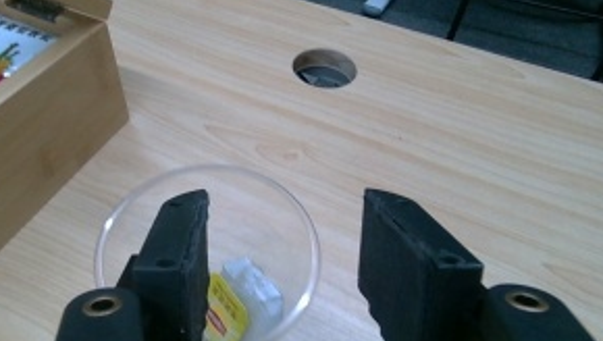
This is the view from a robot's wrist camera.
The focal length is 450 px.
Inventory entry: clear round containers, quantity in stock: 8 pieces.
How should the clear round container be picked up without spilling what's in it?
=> Grip it gently by the rim or side and keep it upright while lifting.
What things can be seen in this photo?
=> A table, wooden box, clear container, small packets and black gripper fingers.
I need to know if the point located at column 229, row 308 is closer than 30 centimeters to the camera.
=> Yes
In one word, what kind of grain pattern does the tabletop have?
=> Wood
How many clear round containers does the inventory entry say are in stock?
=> The entry says there are 8 pieces in stock.
I'd like the distance from the camera to the point at column 597, row 221. [cm]
=> It's about 29.1 centimeters away.
